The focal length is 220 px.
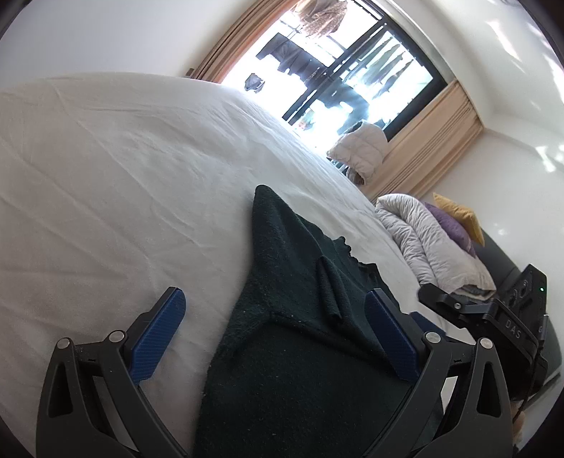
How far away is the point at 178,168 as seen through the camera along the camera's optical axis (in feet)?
0.632

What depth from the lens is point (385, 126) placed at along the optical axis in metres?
2.207

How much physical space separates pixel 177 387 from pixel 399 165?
255.1cm

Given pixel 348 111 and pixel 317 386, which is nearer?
pixel 317 386

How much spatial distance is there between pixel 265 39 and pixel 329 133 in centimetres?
181.8

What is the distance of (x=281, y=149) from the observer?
58.6 centimetres

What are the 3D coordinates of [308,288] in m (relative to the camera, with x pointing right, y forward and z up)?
(0.024, 0.193, -0.053)

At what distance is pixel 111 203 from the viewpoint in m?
0.113

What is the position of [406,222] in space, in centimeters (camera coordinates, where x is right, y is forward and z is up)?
(77.5, 123.5, 3.7)

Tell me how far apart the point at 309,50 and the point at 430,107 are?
196.2 centimetres

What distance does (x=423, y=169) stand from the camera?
6.976 feet

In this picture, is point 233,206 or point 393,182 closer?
point 233,206

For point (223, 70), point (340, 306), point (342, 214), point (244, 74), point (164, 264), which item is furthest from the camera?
point (244, 74)

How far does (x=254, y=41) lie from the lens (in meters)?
1.532

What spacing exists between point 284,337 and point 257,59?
366.2cm

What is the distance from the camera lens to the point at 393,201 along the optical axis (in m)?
1.332

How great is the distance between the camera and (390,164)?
6.926 ft

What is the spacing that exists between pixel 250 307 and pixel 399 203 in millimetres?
1406

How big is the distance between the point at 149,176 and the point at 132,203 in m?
0.038

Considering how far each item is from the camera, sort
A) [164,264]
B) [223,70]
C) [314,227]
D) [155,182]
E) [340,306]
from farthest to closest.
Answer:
1. [223,70]
2. [314,227]
3. [340,306]
4. [155,182]
5. [164,264]

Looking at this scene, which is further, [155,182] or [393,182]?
[393,182]

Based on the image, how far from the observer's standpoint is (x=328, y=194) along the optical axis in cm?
63.9

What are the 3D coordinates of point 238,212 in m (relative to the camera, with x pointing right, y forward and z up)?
(-0.043, 0.220, 0.016)
